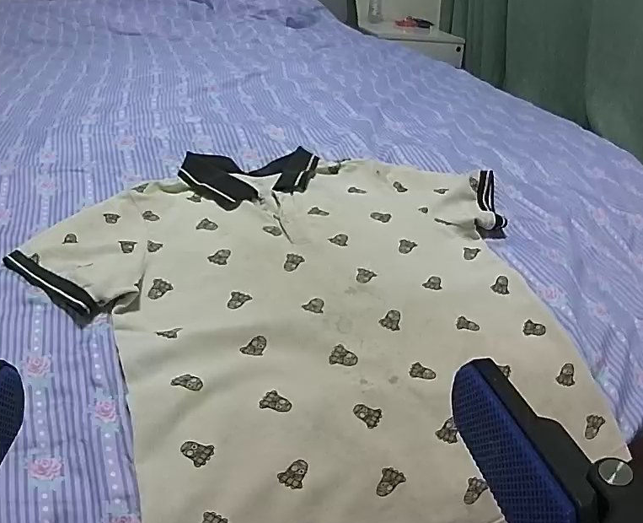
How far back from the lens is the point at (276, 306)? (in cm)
42.8 centimetres

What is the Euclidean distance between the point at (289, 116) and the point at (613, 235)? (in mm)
498 millimetres

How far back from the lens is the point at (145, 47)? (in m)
1.117 metres

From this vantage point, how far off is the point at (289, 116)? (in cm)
76.4 centimetres

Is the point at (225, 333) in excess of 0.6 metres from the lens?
no

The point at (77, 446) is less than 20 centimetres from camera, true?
no

